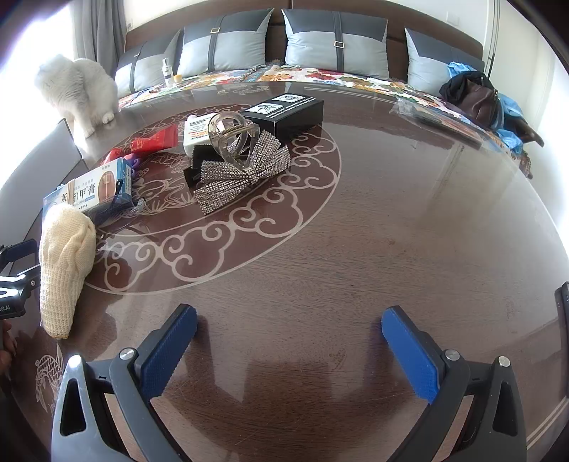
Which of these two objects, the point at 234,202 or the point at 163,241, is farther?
the point at 234,202

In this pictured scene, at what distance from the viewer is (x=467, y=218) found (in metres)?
0.16

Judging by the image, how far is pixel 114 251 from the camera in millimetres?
137

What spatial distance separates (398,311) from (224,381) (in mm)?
96

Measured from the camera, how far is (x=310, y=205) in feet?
0.53

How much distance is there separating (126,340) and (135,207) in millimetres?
123

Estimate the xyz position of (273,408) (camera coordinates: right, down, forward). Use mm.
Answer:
(-7, 80, 85)

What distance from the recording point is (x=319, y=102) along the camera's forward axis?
0.23 metres

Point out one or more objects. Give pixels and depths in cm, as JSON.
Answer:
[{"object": "rhinestone bow clip", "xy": [242, 167], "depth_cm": 15.7}, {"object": "desk", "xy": [409, 220], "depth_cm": 15.5}]

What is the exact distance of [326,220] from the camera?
15.4cm

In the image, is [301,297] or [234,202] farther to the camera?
[234,202]

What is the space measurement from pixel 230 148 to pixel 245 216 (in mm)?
57

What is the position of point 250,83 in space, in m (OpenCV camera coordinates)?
(-0.089, -0.375, 0.408)

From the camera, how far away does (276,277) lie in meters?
0.13

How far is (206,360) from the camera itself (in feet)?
0.32

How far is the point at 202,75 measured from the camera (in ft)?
2.85

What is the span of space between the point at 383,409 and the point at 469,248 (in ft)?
0.48

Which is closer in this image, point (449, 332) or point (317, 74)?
point (449, 332)
